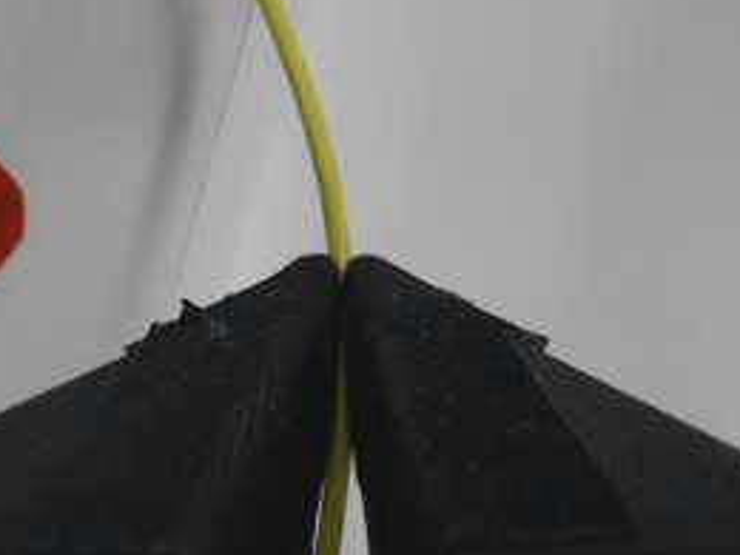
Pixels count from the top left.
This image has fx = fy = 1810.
**Question:** Which one's nearer, pixel (x=414, y=260) or pixel (x=254, y=402)?
a: pixel (x=254, y=402)
b: pixel (x=414, y=260)
**Answer:** a

**Question:** Which one's nearer, pixel (x=584, y=226) or pixel (x=601, y=459)?
a: pixel (x=601, y=459)
b: pixel (x=584, y=226)
**Answer:** a

**Question:** Which one's nearer, pixel (x=670, y=311) or pixel (x=157, y=422)?
a: pixel (x=670, y=311)
b: pixel (x=157, y=422)
**Answer:** b

**Question:** What's the spatial distance between pixel (x=584, y=226) and pixel (x=414, y=260)?
a: 20 millimetres
b: 41 millimetres
**Answer:** a

**Question:** I want to know how far pixel (x=601, y=459) is from pixel (x=254, y=402).
a: 68 millimetres
b: 23 millimetres
c: 39 millimetres
**Answer:** b

**Question:** how far apart pixel (x=670, y=311) and pixel (x=157, y=422)
a: 214 millimetres
b: 126 millimetres
**Answer:** b

**Question:** Depth reading at pixel (x=95, y=499)?
a: 40 millimetres
b: 84 millimetres
**Answer:** b

